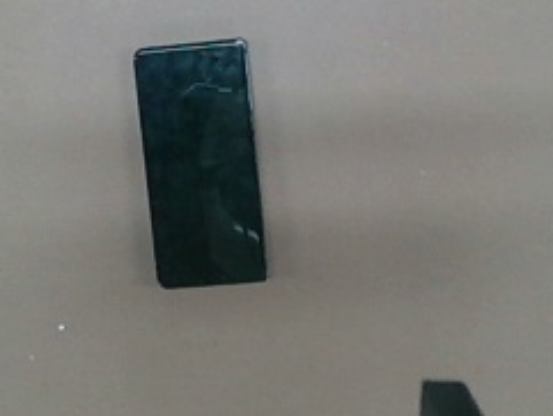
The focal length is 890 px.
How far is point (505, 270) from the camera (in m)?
0.578
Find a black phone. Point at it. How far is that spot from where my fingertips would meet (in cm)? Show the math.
Where the fingertips would meet: pixel (167, 401), depth ~ 16.4 cm
Black phone: pixel (198, 125), depth ~ 56.5 cm
Ahead = object depth - fingertip depth = 56.5 - 16.4 = 40.1 cm
Right of the fingertips ~ -0.7 cm
Down from the fingertips ~ -2.9 cm
Total distance = sqrt(ahead**2 + right**2 + down**2) = sqrt(40.1**2 + (-0.7)**2 + (-2.9)**2) = 40.2 cm
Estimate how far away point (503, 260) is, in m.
0.578
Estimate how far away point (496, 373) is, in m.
0.586
